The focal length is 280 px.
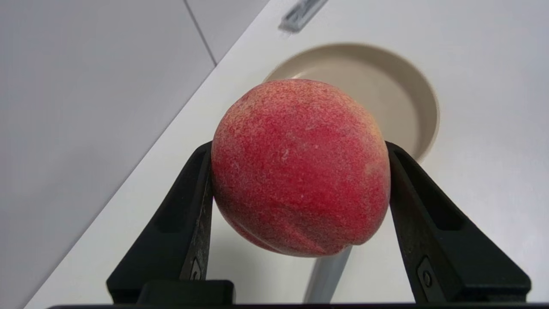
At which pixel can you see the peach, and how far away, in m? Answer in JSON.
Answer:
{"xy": [300, 168], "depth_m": 0.092}

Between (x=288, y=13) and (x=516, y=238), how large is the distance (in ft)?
1.474

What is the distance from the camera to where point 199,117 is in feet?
1.337

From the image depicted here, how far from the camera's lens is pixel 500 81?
1.154 ft

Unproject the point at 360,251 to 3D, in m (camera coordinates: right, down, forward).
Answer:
(0.090, 0.101, 0.280)

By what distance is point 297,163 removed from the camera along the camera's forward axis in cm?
9.2

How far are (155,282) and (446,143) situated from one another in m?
0.352

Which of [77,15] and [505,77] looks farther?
[505,77]

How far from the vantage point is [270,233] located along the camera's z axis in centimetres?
9.7

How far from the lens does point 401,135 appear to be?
0.333 metres

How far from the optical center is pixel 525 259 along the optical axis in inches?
10.33

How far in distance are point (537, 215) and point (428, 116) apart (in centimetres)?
14.3

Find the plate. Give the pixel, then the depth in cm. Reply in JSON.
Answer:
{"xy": [402, 85], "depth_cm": 35.8}

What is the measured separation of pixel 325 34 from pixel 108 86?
32.6 centimetres

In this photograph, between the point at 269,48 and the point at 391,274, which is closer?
the point at 391,274

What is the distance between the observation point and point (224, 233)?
0.315 metres

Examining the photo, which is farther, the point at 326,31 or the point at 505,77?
the point at 326,31

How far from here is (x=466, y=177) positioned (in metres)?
0.304

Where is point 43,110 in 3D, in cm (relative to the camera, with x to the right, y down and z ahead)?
(-23.0, -4.2, 27.5)
